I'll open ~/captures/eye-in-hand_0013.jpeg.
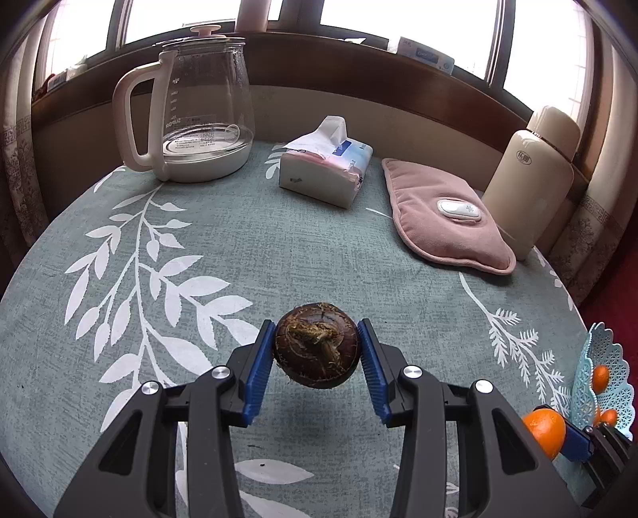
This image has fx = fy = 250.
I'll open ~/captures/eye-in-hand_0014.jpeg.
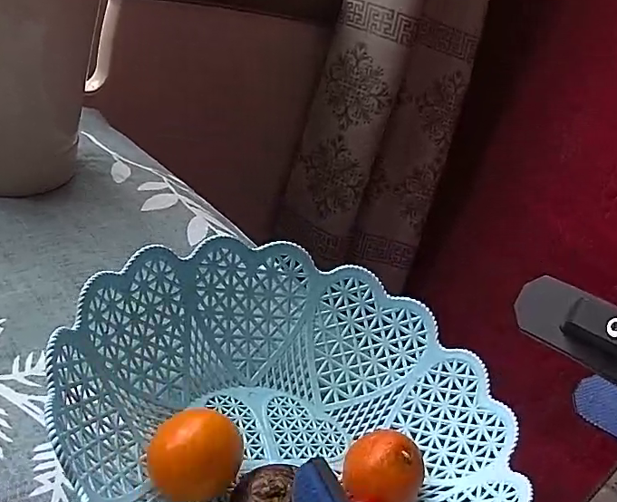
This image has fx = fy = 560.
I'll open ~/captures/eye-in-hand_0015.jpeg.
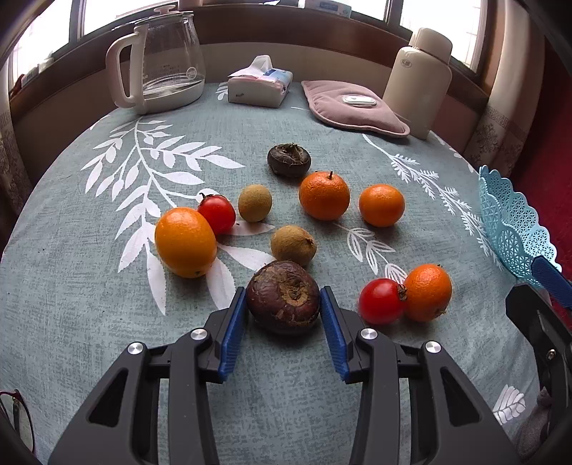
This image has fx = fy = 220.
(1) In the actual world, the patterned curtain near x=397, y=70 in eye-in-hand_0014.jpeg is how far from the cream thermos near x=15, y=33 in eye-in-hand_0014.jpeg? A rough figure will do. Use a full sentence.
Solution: Between the patterned curtain near x=397, y=70 in eye-in-hand_0014.jpeg and the cream thermos near x=15, y=33 in eye-in-hand_0014.jpeg, the distance is 667 mm.
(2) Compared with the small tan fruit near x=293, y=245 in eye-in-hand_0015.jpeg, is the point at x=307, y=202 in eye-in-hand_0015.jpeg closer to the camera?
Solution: no
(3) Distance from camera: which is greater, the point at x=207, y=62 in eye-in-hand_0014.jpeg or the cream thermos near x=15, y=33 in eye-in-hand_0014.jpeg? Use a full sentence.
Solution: Measured from the camera, the farther of the point at x=207, y=62 in eye-in-hand_0014.jpeg and the cream thermos near x=15, y=33 in eye-in-hand_0014.jpeg is the point at x=207, y=62 in eye-in-hand_0014.jpeg.
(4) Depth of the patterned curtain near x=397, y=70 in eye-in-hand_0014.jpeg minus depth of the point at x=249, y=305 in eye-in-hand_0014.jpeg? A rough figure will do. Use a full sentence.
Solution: From the camera, the patterned curtain near x=397, y=70 in eye-in-hand_0014.jpeg is more distant than the point at x=249, y=305 in eye-in-hand_0014.jpeg by 571 mm.
